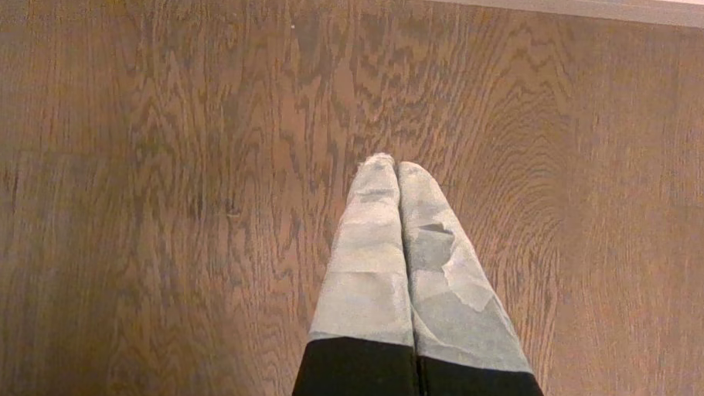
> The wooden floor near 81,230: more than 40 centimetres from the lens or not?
Yes
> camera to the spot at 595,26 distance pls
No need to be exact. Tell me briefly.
63 centimetres, roughly.
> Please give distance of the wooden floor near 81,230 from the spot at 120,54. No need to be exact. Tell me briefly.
About 22 centimetres, straight-line.
